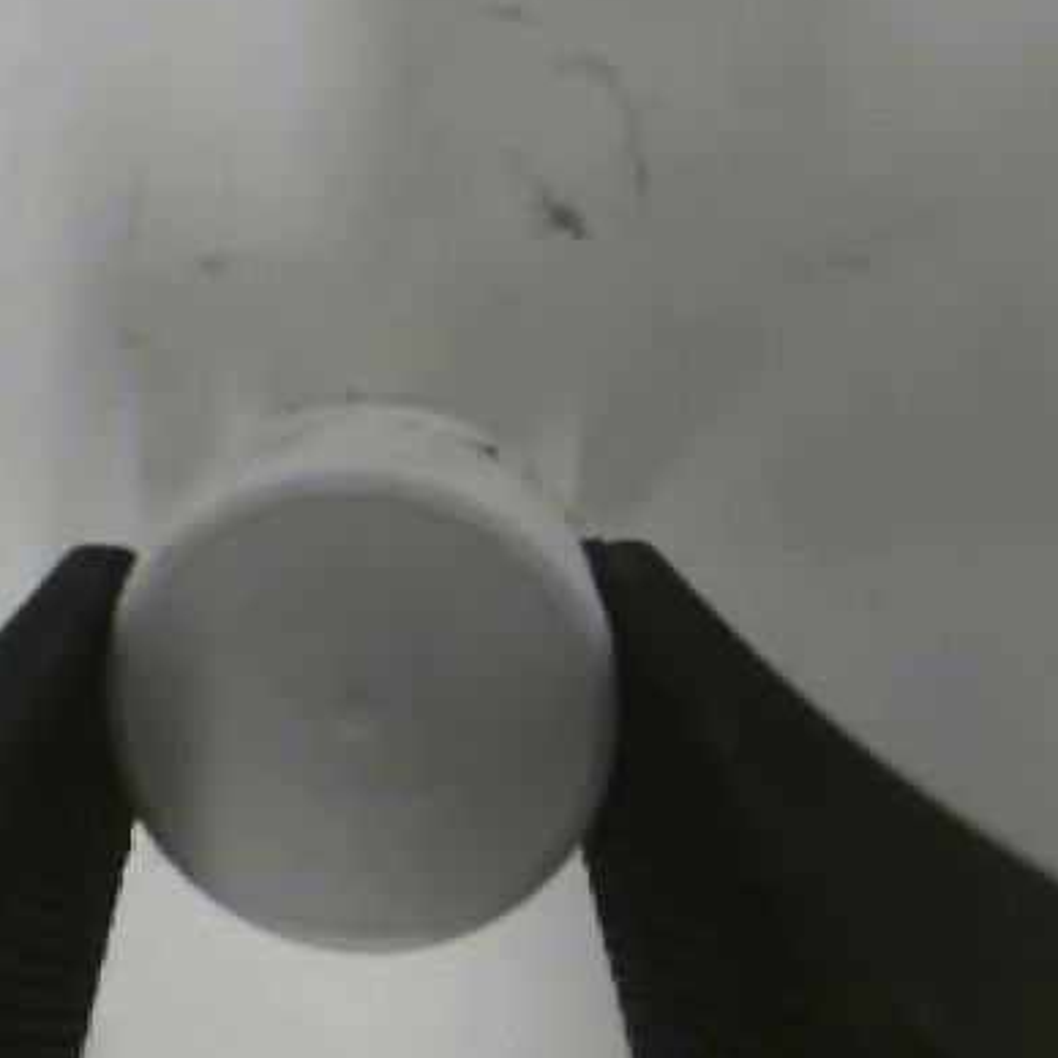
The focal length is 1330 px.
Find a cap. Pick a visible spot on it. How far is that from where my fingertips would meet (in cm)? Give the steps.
Where the fingertips would meet: pixel (362, 646), depth ≈ 12.1 cm
Cap: pixel (364, 710), depth ≈ 9.3 cm
Ahead = object depth − fingertip depth = 9.3 − 12.1 = -2.8 cm
Right of the fingertips ≈ 0.0 cm
Down from the fingertips ≈ -0.2 cm
Straight-line distance = √(ahead² + right² + down²) = √((-2.8)² + 0.0² + (-0.2)²) = 2.8 cm
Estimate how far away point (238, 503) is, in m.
0.092
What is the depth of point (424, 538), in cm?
9.1
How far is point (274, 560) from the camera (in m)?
0.092
